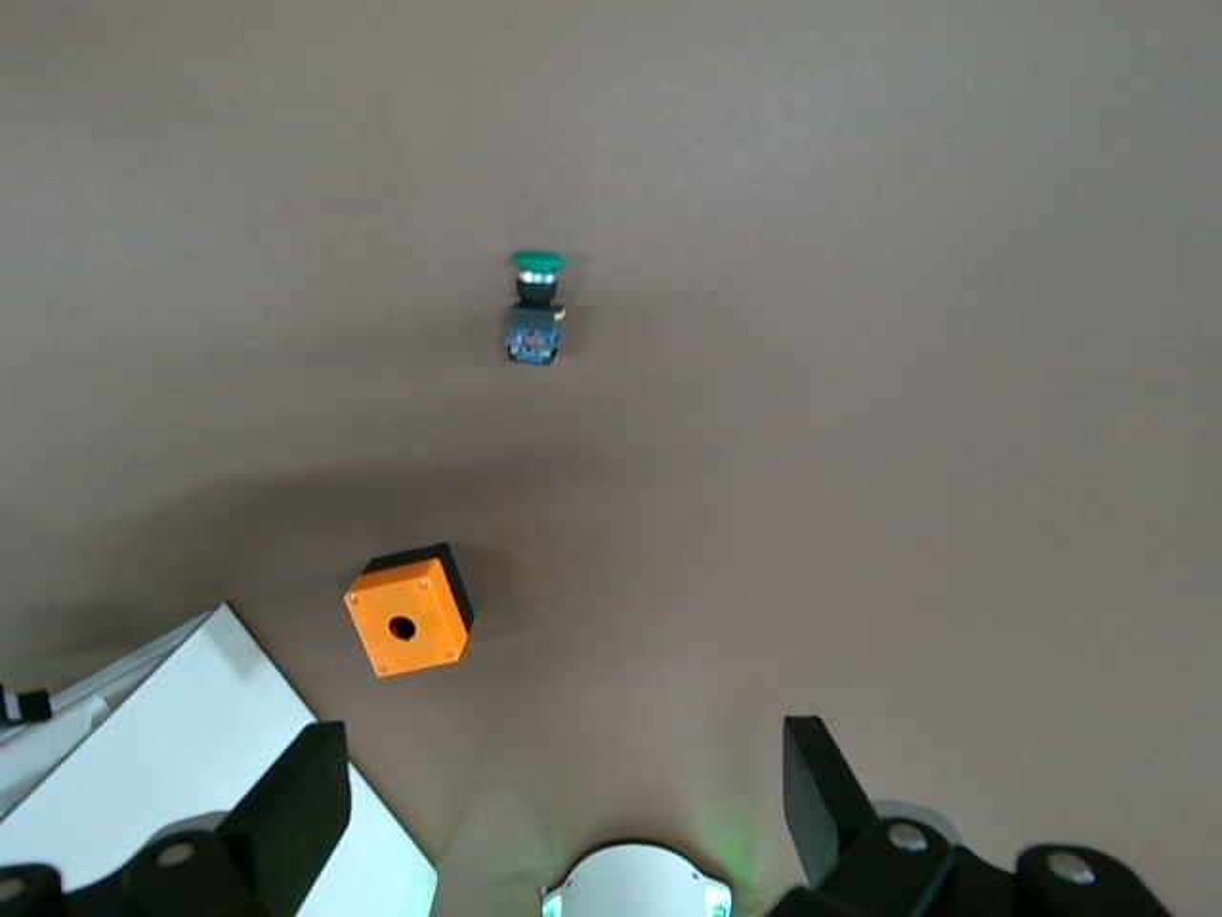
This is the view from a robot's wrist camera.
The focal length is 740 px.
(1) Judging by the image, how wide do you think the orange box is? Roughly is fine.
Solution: approximately 0.09 metres
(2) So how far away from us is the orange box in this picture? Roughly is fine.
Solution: approximately 0.57 metres
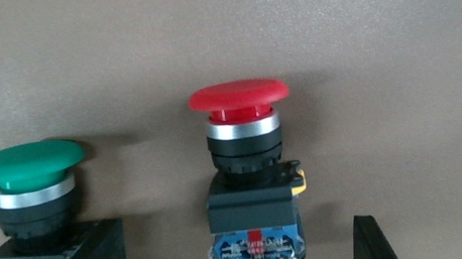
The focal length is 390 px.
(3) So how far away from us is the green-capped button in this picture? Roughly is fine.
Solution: approximately 0.15 metres
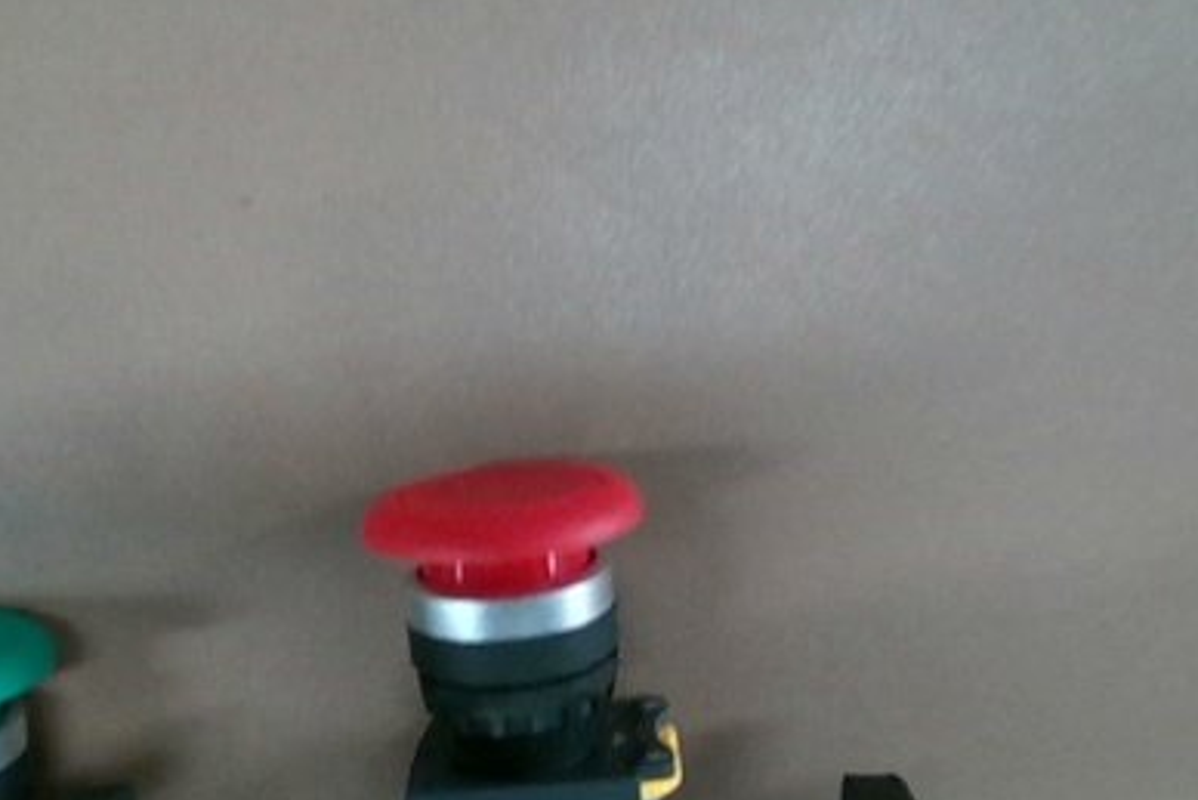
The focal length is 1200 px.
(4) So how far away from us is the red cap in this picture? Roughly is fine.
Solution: approximately 0.16 metres
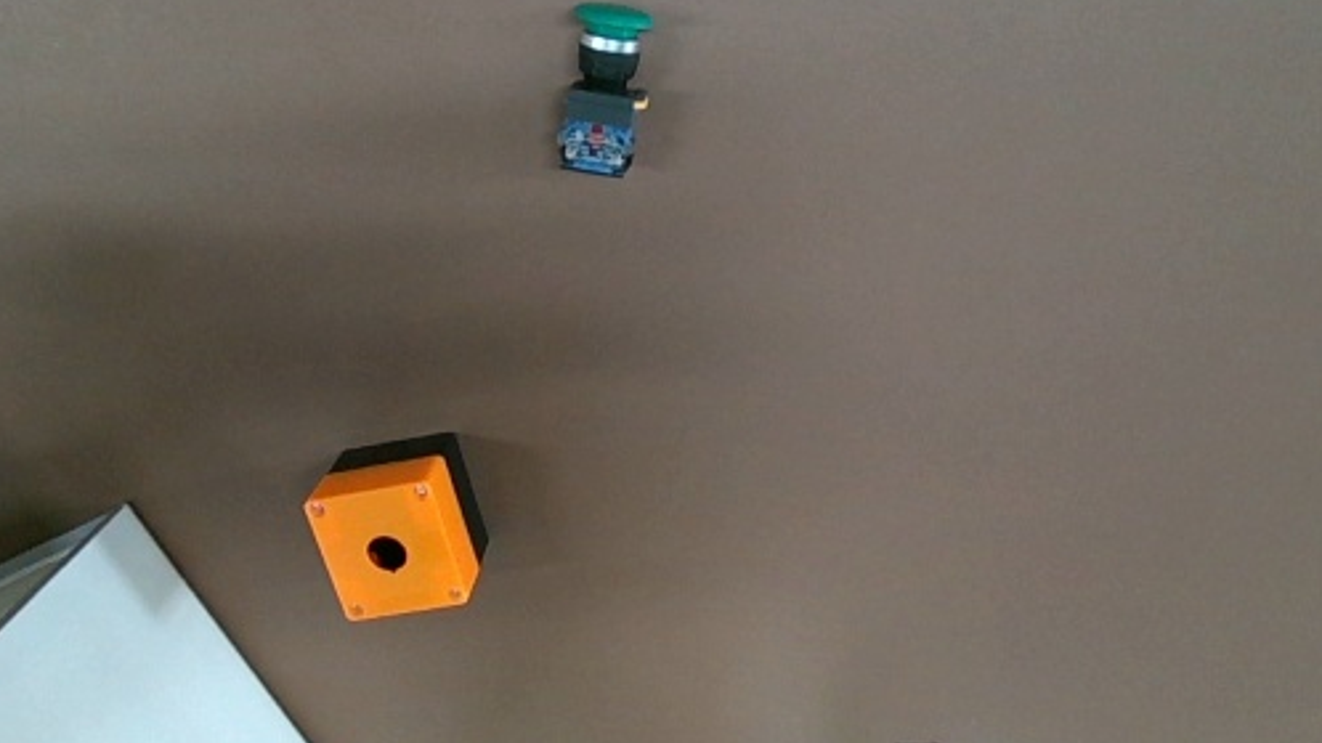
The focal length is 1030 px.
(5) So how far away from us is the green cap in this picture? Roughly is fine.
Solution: approximately 0.48 metres
